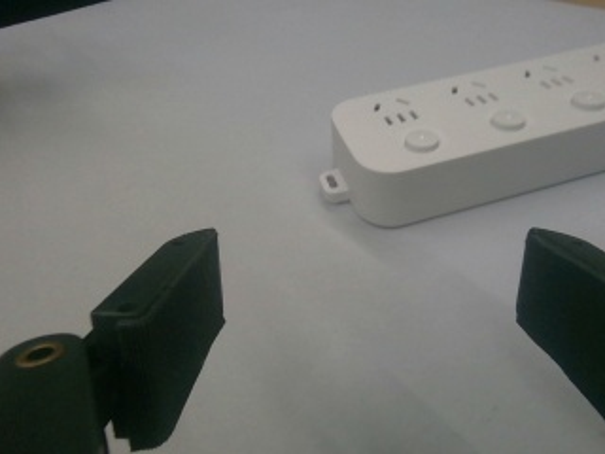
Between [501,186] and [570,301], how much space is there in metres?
0.113

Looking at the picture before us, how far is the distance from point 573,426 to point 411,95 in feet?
0.509

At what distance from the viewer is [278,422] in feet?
0.421

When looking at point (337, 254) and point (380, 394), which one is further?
point (337, 254)

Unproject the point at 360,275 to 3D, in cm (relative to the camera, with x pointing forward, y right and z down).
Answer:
(16.6, 2.4, 2.0)

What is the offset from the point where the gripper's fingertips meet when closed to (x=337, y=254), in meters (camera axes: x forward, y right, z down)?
(0.064, 0.000, 0.005)

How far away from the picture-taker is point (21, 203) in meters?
0.230

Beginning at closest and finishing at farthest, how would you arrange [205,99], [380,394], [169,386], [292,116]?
[169,386], [380,394], [292,116], [205,99]

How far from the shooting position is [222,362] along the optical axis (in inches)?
5.74

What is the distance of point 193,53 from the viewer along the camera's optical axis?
0.365 metres

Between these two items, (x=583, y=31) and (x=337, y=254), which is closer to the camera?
(x=337, y=254)

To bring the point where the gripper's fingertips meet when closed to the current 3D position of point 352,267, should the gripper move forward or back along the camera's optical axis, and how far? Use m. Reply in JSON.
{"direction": "forward", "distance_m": 0.058}

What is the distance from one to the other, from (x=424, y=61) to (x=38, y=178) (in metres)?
0.269

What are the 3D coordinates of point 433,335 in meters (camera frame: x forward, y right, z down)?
(0.142, 0.046, 0.038)

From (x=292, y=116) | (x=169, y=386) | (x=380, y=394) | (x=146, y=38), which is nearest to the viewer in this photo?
(x=169, y=386)

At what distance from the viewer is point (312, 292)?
163mm

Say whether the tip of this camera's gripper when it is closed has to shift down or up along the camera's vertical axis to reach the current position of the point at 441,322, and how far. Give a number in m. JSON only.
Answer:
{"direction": "down", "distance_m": 0.028}

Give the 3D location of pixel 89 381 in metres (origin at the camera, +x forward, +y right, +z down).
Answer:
(0.055, -0.028, 0.020)

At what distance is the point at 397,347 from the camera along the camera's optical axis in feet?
0.463

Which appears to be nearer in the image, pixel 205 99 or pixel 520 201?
pixel 520 201

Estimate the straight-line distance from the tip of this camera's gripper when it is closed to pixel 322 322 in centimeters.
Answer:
5.0

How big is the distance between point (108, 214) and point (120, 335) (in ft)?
0.555

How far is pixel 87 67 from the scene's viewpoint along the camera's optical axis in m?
0.368

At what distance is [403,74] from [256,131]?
0.117 m

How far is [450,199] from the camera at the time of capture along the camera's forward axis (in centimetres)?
17.6

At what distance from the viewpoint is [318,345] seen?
146 mm

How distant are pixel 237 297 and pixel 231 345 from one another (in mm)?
21
